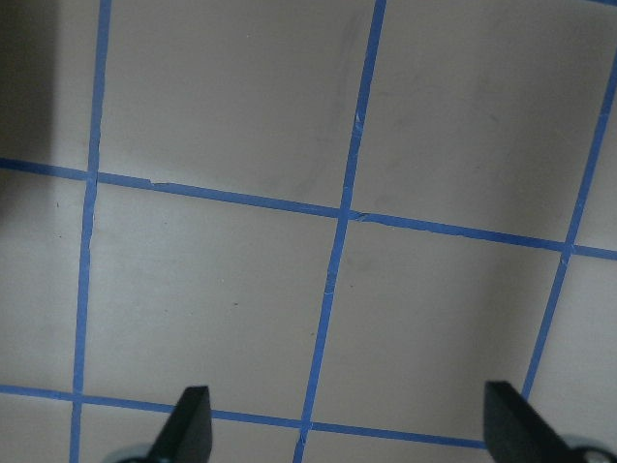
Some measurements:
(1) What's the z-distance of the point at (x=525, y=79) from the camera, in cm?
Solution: Close to 43.6 cm.
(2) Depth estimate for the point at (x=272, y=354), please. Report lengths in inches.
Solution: Depth: 19.0 in.
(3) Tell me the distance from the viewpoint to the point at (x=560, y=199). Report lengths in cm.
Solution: The depth is 46.2 cm.
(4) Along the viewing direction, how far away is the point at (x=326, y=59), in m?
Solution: Its depth is about 0.424 m.
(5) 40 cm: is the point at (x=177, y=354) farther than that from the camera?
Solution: yes
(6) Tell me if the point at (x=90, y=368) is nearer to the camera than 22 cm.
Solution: no
